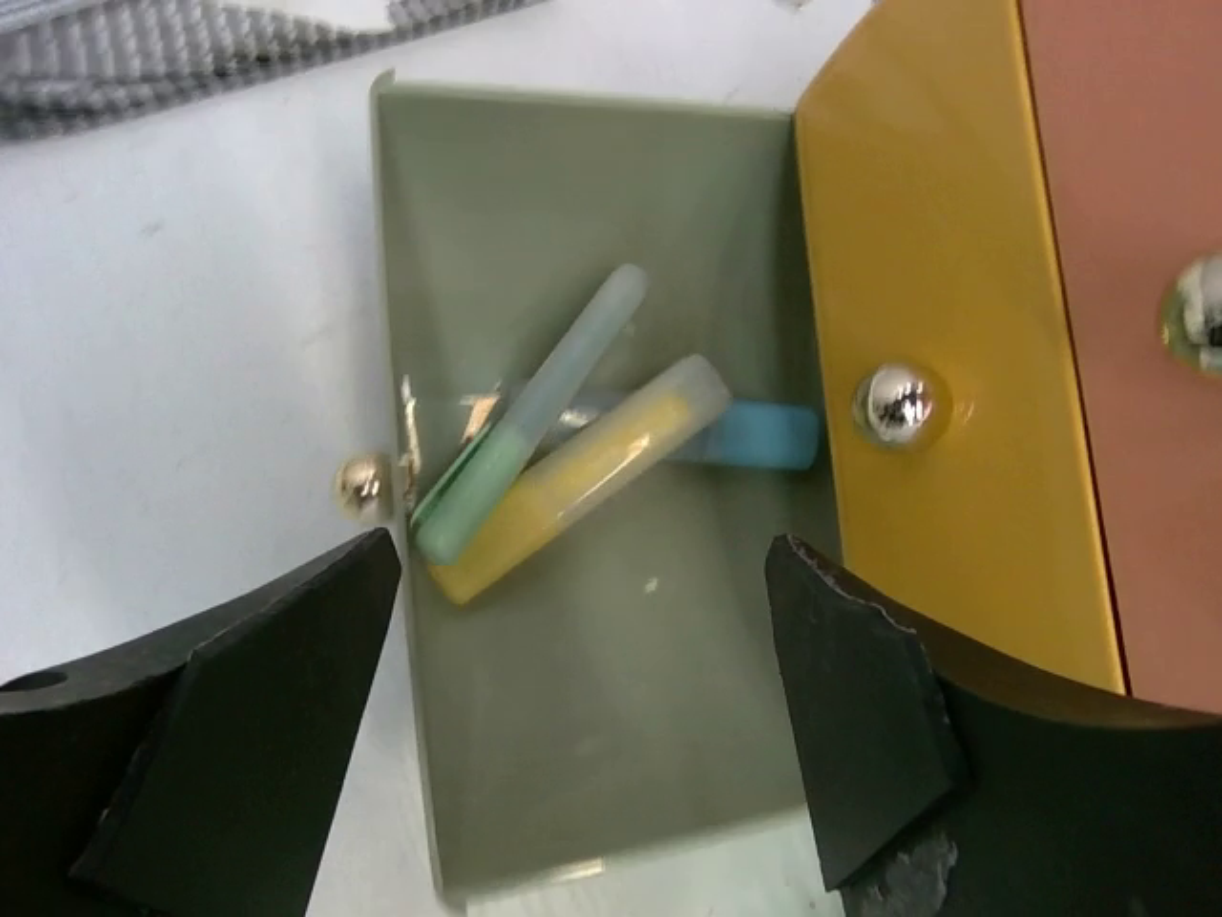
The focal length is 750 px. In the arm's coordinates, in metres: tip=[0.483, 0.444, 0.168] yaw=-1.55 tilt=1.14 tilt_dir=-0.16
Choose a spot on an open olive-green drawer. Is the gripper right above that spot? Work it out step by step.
Open olive-green drawer: pixel (573, 765)
Going straight down, the gripper lands at: (488, 581)
Offset right in the image ≈ 0.027 m
Offset up in the image ≈ -0.056 m
Image right, in the arm's axes = (cos(yaw), sin(yaw)) = (cos(-1.55), sin(-1.55)) = (0.021, -1.000)
Image up, in the arm's axes = (-sin(yaw), cos(yaw)) = (1.000, 0.021)
Move = offset right × image right + offset up × image up = 0.027 × (0.021, -1.000) + (-0.056) × (1.000, 0.021) = (-0.055, -0.028) m
Goal = tip + move = (0.483, 0.444) + (-0.055, -0.028) = (0.428, 0.416) m
Length of the move = √((-0.055)² + (-0.028)²) = 0.062 m
Lined up (within 0.02 m)? 0.062 ≥ 0.02, so no
